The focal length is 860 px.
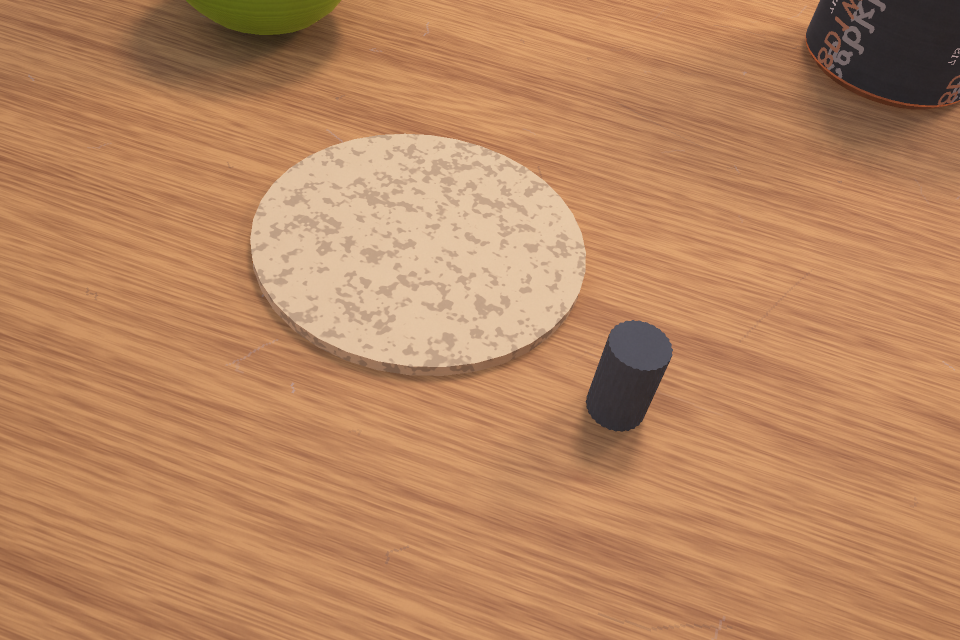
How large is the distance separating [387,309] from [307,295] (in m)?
0.023

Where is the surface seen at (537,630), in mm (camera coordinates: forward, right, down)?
(195, 13, 71)

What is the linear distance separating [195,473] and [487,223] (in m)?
0.120

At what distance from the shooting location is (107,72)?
0.313 m

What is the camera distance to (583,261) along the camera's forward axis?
272 mm

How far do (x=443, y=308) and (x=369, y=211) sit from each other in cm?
4.6

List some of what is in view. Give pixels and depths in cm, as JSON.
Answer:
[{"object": "coaster", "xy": [417, 254], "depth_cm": 26.5}]

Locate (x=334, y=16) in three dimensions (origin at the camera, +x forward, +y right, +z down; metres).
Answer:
(0.357, -0.060, -0.126)

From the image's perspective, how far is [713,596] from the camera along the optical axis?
0.676 ft

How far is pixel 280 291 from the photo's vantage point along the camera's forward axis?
0.814ft

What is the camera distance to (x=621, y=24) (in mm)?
382

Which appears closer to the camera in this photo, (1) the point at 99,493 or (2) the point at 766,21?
(1) the point at 99,493

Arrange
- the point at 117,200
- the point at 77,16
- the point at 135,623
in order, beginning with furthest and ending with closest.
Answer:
the point at 77,16, the point at 117,200, the point at 135,623

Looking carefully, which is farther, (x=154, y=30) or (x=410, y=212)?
(x=154, y=30)

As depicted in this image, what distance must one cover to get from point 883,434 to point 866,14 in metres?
0.188

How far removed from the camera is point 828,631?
204 millimetres

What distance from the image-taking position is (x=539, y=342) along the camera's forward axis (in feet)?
0.824

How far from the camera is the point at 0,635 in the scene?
18.1 cm
